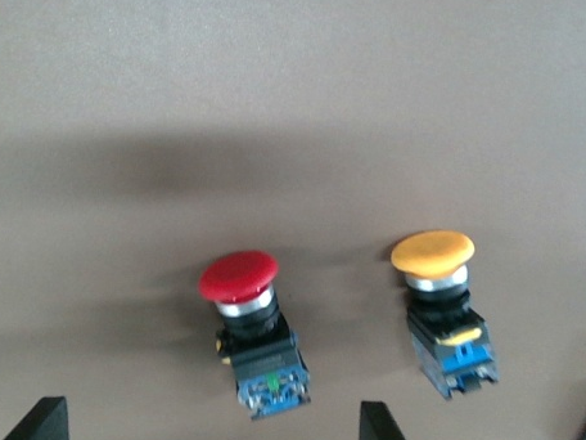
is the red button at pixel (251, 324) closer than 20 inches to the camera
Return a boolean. true
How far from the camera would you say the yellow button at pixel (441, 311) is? 9.9 inches
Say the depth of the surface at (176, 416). 10.5 inches
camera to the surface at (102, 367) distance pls 9.9 inches
